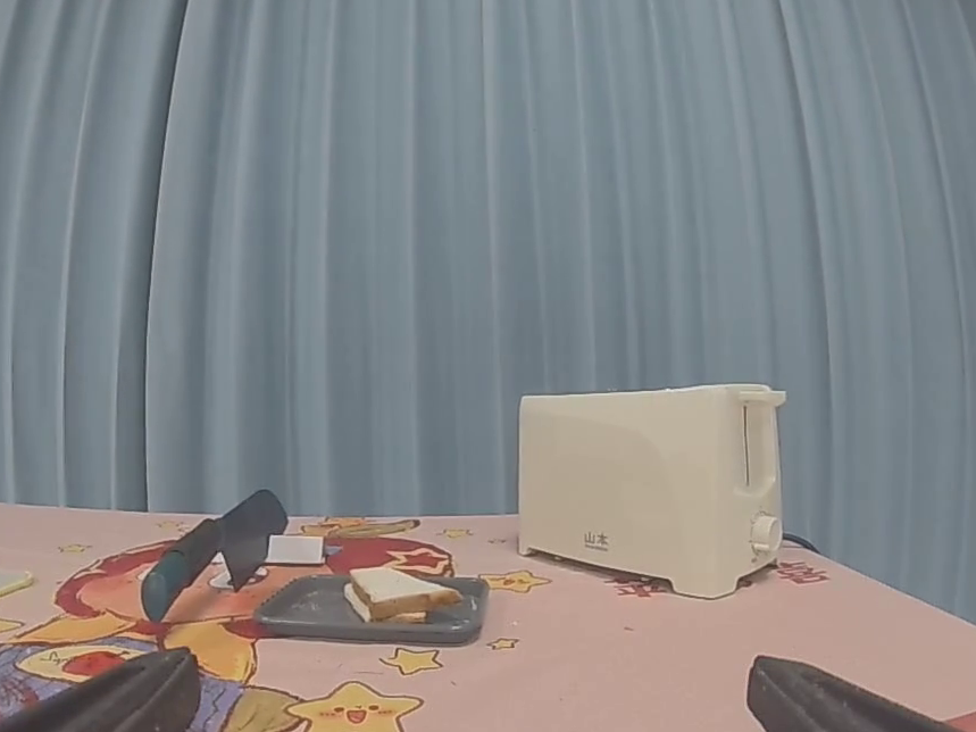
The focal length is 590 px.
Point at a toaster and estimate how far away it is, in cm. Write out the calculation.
Pixel: (656, 484)
Edge pixels: (649, 577), (652, 390)
Size in pixels = √((652 - 649)² + (577 - 390)²) = 187 px
True size ≈ 14.9 cm
Depth = focal length × true size / size in pixels = 590 × 14.9 / 187 = 47.0 cm
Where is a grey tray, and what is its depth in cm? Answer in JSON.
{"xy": [300, 612], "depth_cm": 39.2}
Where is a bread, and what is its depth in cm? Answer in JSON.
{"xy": [383, 593], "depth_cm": 38.4}
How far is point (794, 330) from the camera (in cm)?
125.3
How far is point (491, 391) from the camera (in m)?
1.28
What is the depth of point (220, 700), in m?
0.28
